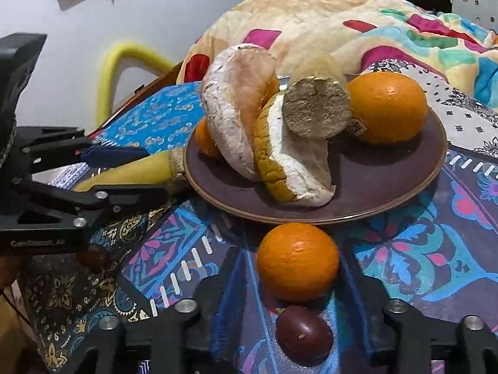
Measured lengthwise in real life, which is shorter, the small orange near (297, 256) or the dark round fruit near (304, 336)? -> the dark round fruit
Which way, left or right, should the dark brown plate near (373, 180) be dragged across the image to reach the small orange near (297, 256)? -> left
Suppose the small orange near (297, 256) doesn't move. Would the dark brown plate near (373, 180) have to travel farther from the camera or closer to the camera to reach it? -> closer
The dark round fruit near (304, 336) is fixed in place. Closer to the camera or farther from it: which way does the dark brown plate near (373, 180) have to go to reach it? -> closer
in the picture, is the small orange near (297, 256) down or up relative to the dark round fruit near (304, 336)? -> up
